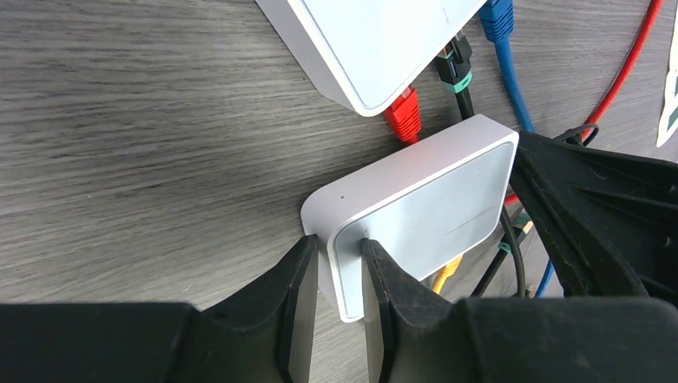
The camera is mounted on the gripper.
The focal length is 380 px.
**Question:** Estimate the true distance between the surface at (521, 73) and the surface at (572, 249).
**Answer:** Straight line: 10.1 centimetres.

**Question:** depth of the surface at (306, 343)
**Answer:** Somewhere near 10.3 centimetres.

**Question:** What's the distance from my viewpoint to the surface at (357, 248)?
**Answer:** Around 14.8 centimetres.

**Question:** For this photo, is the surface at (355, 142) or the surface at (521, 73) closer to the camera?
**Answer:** Looks like the surface at (355, 142).

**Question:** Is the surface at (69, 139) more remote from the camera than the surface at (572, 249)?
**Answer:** No

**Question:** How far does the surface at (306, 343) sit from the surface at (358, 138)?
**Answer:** Roughly 8.6 centimetres in a straight line.

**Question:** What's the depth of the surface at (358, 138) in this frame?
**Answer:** I'd say 15.8 centimetres.

